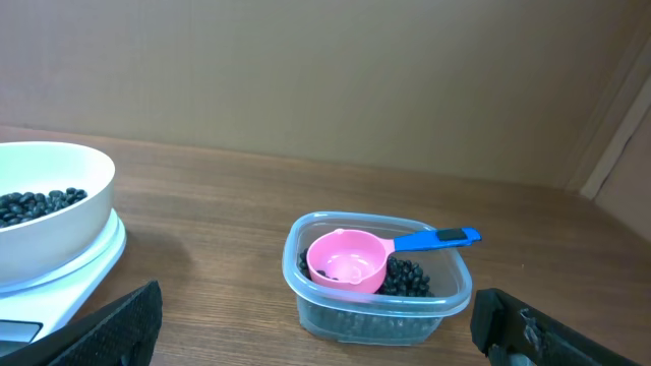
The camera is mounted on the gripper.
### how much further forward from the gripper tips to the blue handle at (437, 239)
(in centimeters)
About 18.2 centimeters, forward only.

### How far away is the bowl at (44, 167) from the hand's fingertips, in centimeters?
It's 38.7 centimeters.

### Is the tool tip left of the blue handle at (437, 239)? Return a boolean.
true

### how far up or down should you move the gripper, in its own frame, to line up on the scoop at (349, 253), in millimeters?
The TCP, moving up or down in the tool frame to center on the scoop at (349, 253), needs to go 126 millimeters down.

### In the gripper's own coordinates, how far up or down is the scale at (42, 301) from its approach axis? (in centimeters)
The gripper's vertical error to the scale at (42, 301), expressed in its own frame, is 12.5 centimeters down.

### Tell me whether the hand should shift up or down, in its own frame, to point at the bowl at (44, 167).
In the tool frame, pointing straight at the bowl at (44, 167) requires the gripper to move down.

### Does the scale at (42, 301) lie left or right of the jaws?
Should be left.

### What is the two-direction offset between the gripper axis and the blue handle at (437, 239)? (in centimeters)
It's 10.5 centimeters to the right and 10.2 centimeters down.

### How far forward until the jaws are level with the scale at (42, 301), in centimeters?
Looks like 12.6 centimeters.

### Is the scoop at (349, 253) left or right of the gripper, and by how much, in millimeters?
It comes to 25 millimeters to the right.

